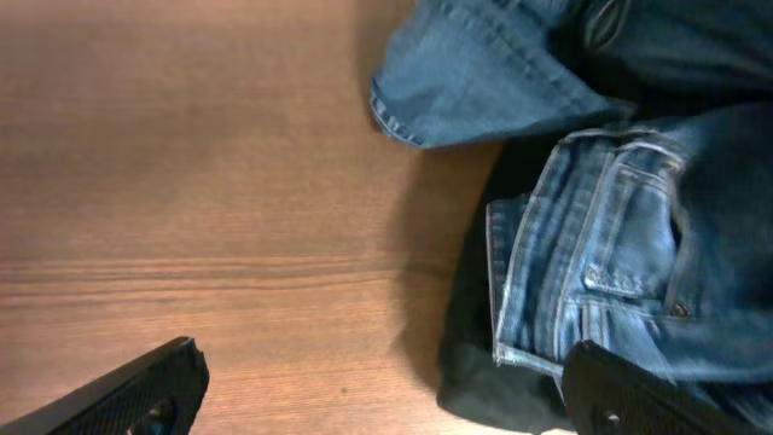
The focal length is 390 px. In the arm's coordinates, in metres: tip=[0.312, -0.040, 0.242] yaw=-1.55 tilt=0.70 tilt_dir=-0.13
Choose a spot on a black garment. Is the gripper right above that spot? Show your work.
Black garment: pixel (470, 361)
Where the gripper would land: (347, 333)
Error right in the image ≈ 0.085 m
Error up in the image ≈ -0.018 m
Image right, in the arm's axes = (cos(yaw), sin(yaw)) = (cos(-1.55), sin(-1.55)) = (0.021, -1.000)
Image up, in the arm's axes = (-sin(yaw), cos(yaw)) = (1.000, 0.021)
Move = error right · image right + error up · image up = 0.085 · (0.021, -1.000) + (-0.018) · (1.000, 0.021) = (-0.016, -0.085) m
New position = tip + move = (0.312, -0.040) + (-0.016, -0.085) = (0.296, -0.125) m
Distance to move = √((-0.016)² + (-0.085)²) = 0.086 m
Lined up (within 0.02 m)? 0.086 ≥ 0.02, so no
